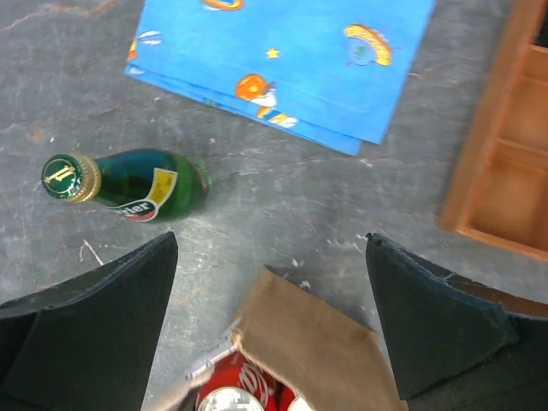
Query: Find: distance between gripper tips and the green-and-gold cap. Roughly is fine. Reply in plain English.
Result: The separation between the fingertips and the green-and-gold cap measures 12 cm.
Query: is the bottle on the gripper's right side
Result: No
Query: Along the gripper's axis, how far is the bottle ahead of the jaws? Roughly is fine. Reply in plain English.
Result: Depth-wise, along the approach, the bottle lies in front of the fingers by 8 cm.
